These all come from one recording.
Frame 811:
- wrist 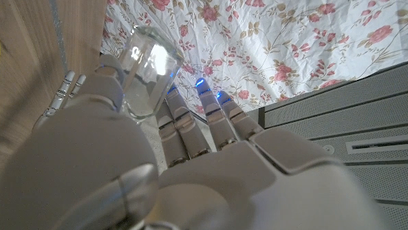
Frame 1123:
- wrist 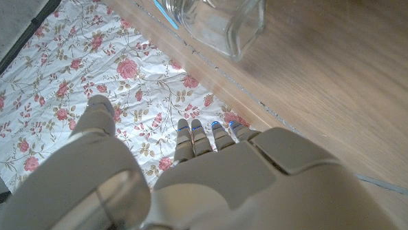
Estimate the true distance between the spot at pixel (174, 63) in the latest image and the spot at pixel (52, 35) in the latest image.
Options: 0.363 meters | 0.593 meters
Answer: 0.593 meters
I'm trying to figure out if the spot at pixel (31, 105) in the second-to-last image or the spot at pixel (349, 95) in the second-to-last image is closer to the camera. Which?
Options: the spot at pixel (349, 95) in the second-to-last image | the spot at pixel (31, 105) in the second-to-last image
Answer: the spot at pixel (31, 105) in the second-to-last image
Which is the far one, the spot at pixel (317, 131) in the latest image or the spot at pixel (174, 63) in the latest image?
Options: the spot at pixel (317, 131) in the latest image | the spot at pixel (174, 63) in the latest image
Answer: the spot at pixel (174, 63) in the latest image
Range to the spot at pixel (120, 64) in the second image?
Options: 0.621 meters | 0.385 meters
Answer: 0.621 meters
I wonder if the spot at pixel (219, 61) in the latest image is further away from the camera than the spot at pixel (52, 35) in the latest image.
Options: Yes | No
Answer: No
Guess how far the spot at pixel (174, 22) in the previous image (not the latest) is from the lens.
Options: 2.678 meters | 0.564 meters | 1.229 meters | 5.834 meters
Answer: 0.564 meters
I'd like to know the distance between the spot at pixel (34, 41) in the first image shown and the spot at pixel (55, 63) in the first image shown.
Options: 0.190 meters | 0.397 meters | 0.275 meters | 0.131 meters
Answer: 0.131 meters
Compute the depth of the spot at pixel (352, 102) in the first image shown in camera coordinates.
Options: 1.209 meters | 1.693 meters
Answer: 1.209 meters
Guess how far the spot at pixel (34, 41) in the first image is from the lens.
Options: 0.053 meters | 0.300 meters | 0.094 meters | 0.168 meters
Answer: 0.300 meters
